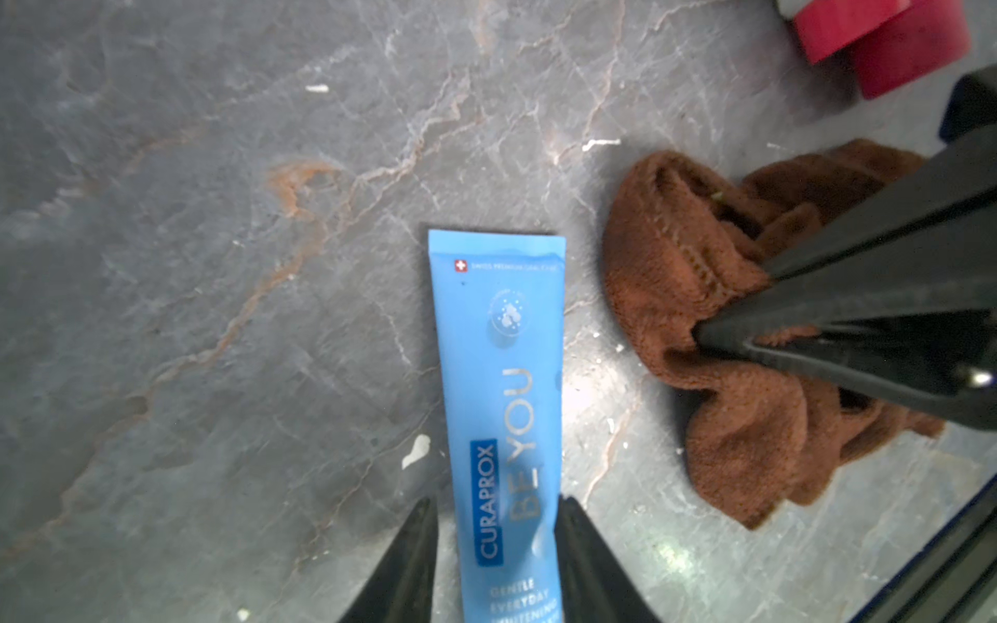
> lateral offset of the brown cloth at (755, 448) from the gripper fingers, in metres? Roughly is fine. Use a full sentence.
Centering the tool tip on the brown cloth at (755, 448) calls for a sideways translation of 0.09 m right.
